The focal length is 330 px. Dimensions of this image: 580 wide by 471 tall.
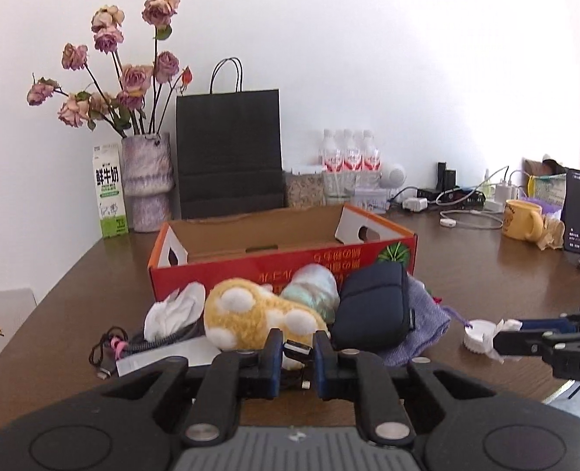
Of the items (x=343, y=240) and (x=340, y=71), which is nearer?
(x=343, y=240)

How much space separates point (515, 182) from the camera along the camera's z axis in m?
1.11

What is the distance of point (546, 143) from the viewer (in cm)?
112.3

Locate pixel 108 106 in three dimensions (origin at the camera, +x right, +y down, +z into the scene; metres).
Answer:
(-0.432, -0.314, 0.644)

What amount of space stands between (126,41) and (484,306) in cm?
100.4

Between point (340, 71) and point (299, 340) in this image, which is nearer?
point (299, 340)

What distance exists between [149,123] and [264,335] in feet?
2.25

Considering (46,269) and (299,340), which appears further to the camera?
(46,269)

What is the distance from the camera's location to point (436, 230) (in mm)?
680

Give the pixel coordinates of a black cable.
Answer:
(295,349)

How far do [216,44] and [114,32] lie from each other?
0.33m

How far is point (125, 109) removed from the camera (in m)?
0.65

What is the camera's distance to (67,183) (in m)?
0.76

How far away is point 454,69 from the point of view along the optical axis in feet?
3.07

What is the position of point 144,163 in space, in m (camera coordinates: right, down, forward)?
(-0.343, -0.174, 0.698)

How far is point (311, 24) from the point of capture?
2.642ft

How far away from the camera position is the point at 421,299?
28.3 centimetres

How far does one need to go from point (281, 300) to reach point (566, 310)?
1.270ft
